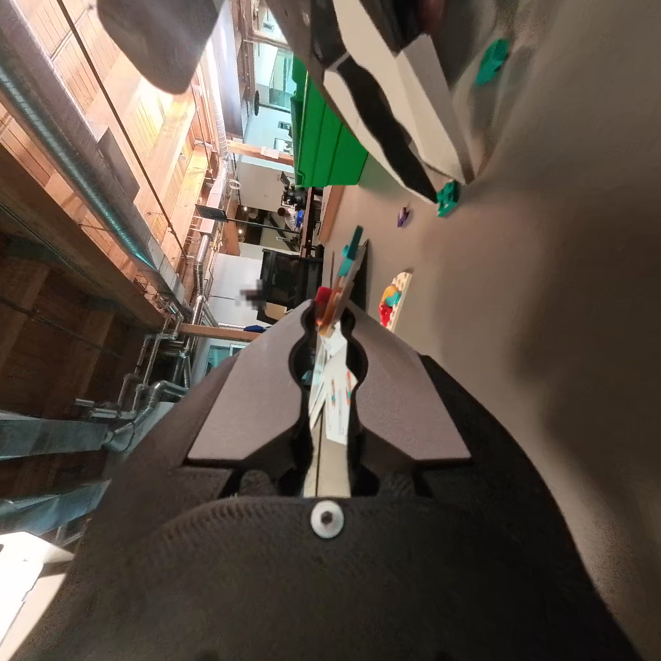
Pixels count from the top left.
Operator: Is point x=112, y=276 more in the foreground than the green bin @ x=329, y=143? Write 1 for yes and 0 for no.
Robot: 0
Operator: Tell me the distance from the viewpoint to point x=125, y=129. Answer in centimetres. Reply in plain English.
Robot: The depth of point x=125, y=129 is 344.7 centimetres.
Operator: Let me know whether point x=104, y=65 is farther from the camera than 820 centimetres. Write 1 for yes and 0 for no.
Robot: 0
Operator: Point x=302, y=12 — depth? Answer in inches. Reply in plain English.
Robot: The estimated depth of point x=302, y=12 from the camera is 5.5 inches.
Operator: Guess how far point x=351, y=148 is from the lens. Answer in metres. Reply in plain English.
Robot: The distance between the lens and point x=351, y=148 is 0.394 metres.
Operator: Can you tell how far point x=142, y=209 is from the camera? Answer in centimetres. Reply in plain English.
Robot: The range from the camera to point x=142, y=209 is 428.4 centimetres.
